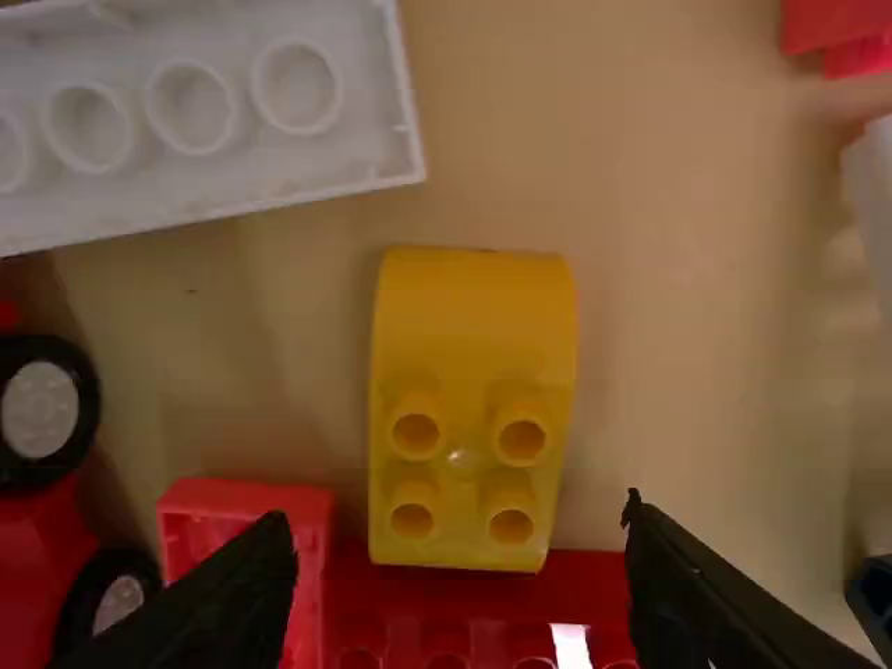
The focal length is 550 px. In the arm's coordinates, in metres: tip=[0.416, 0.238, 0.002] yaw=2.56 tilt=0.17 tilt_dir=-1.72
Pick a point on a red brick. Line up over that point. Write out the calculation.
Red brick: pixel (434, 601)
Spot straight below the gripper: (461, 531)
Gap right in the picture ≈ -0.006 m
Gap up in the picture ≈ -0.020 m
Picture right, in the arm's axes = (cos(yaw), sin(yaw)) = (cos(2.56), sin(2.56)) = (-0.836, 0.549)
Picture up, in the arm's axes = (-sin(yaw), cos(yaw)) = (-0.549, -0.836)
Move = gap right × picture right + gap up × picture up = -0.006 × (-0.836, 0.549) + (-0.020) × (-0.549, -0.836) = (0.016, 0.013) m
New position = tip + move = (0.416, 0.238) + (0.016, 0.013) = (0.432, 0.251) m
Distance to move = √(0.016² + 0.013²) = 0.021 m
Already lined up (within 0.02 m)? 0.021 ≥ 0.02, so no
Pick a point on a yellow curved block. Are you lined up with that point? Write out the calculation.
Yellow curved block: pixel (474, 328)
Spot straight below the gripper: (461, 531)
Gap right in the picture ≈ 0.002 m
Gap up in the picture ≈ 0.037 m
Picture right, in the arm's axes = (cos(yaw), sin(yaw)) = (cos(2.56), sin(2.56)) = (-0.836, 0.549)
Picture up, in the arm's axes = (-sin(yaw), cos(yaw)) = (-0.549, -0.836)
Move = gap right × picture right + gap up × picture up = 0.002 × (-0.836, 0.549) + 0.037 × (-0.549, -0.836) = (-0.022, -0.030) m
New position = tip + move = (0.416, 0.238) + (-0.022, -0.030) = (0.394, 0.208) m
Distance to move = √((-0.022)² + (-0.030)²) = 0.037 m
Lined up (within 0.02 m)? 0.037 ≥ 0.02, so no
